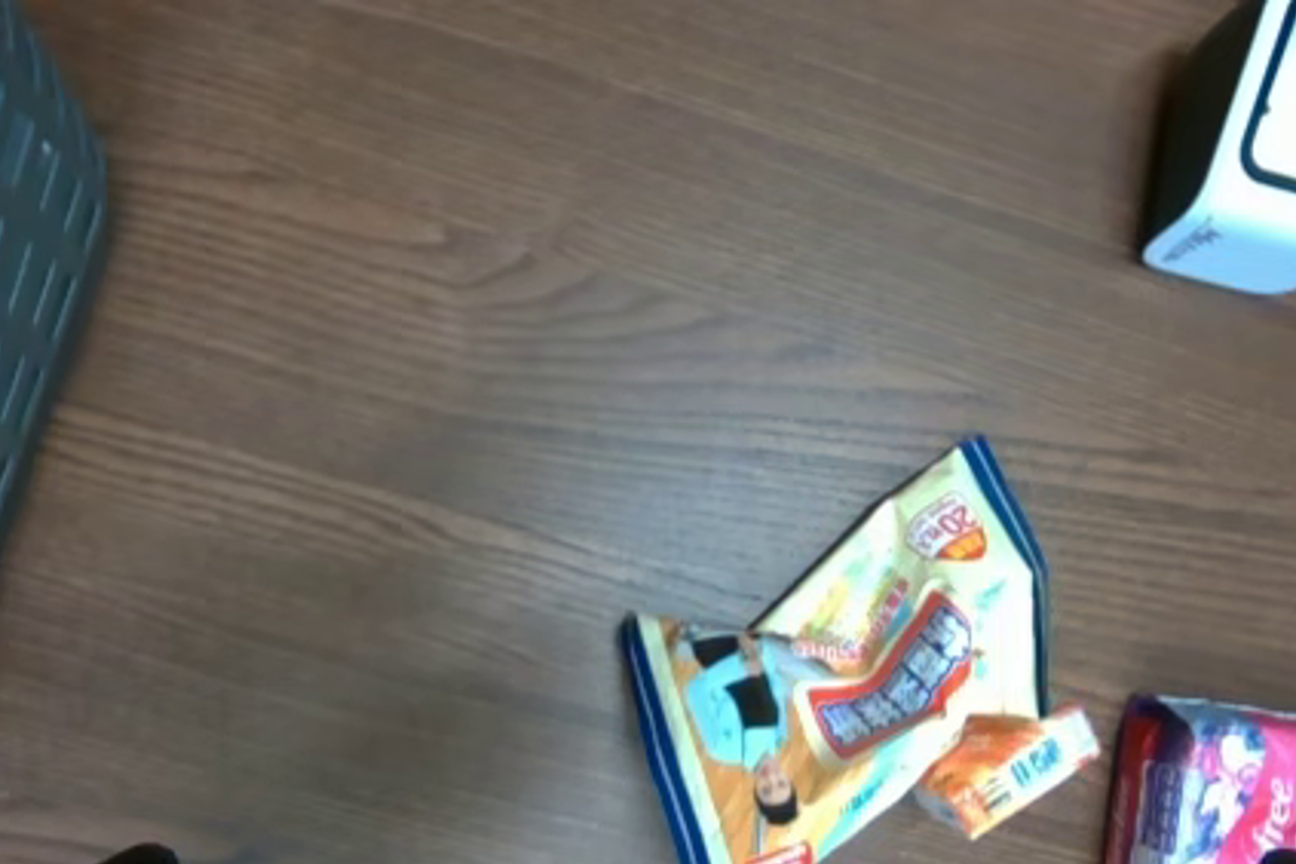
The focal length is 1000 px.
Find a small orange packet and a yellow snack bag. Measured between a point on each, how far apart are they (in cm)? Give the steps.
Small orange packet: at (1003, 764), depth ≈ 42.8 cm
Yellow snack bag: at (850, 675), depth ≈ 43.8 cm
Difference across the image ≈ 7.5 cm
Depth difference = 43.8 − 42.8 = 1.0 cm
Straight-line distance = √(difference across the image² + depth difference²) = √(7.5² + 1.0²) = 7.6 cm
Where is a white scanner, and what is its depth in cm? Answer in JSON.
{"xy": [1294, 139], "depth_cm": 44.4}
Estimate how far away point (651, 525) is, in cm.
45.9
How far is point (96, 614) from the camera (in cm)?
41.7
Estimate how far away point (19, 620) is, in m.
0.412
